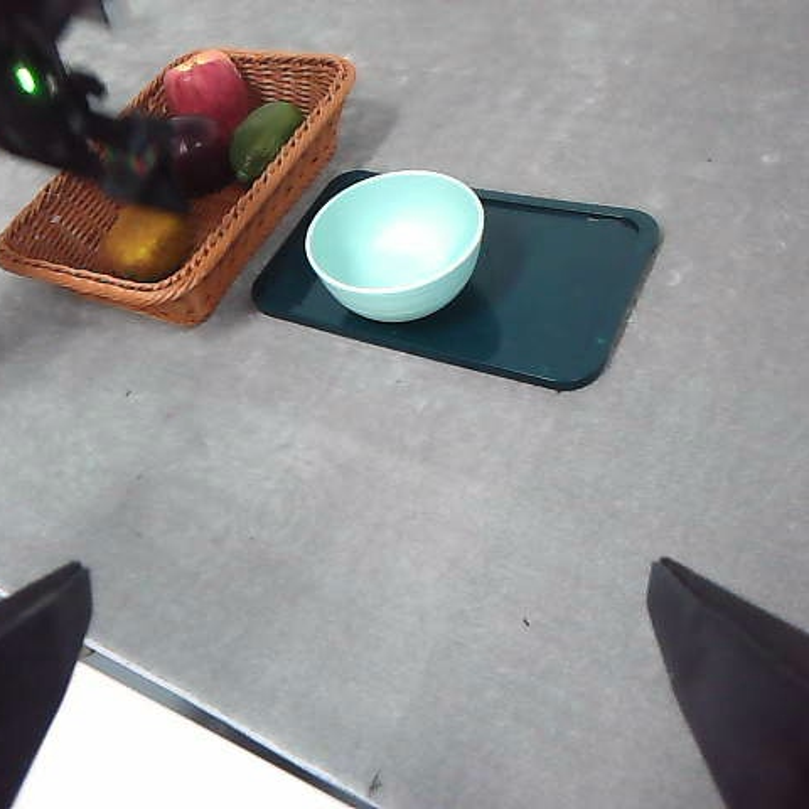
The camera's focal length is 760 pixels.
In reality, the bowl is 0.116 m wide.
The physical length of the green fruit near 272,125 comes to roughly 0.071 m.
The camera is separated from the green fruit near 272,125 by 0.612 m.
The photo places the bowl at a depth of 0.553 m.
